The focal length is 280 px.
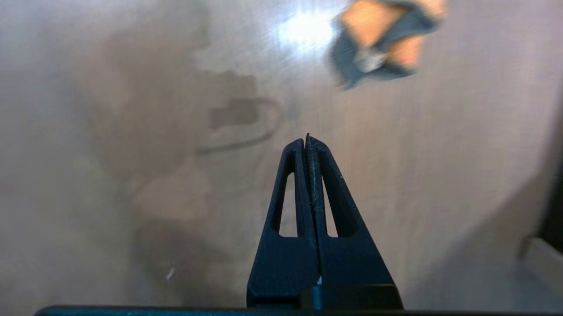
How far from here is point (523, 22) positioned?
13.37 inches

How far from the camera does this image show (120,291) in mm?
444

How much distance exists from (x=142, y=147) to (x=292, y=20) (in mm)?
237

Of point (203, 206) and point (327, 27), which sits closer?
point (327, 27)

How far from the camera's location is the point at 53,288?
0.431m

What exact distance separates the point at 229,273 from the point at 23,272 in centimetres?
30.3

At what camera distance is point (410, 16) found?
0.277 meters

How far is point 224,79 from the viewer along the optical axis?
331 mm

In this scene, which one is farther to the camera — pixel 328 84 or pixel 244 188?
pixel 244 188

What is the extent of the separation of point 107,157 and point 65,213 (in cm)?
10.9

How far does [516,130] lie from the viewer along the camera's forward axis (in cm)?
39.4

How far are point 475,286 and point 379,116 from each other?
1.311 feet

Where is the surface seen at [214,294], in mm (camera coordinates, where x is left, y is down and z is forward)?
(109, 229, 464)

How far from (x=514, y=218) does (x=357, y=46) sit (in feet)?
1.294

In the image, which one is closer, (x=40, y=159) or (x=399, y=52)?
(x=399, y=52)

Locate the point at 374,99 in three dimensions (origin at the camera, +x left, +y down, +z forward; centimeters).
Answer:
(-12.0, -7.4, 35.6)

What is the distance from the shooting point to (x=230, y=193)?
39.1cm

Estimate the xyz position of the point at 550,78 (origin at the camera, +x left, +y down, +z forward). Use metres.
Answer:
(-0.364, -0.106, 0.370)

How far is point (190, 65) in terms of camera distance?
0.322m

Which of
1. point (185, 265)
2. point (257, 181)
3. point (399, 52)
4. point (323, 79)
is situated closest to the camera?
point (399, 52)

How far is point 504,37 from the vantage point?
0.344 m

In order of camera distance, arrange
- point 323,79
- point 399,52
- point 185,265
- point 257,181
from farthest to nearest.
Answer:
1. point 185,265
2. point 257,181
3. point 323,79
4. point 399,52

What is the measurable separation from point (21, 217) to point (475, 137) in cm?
63.8
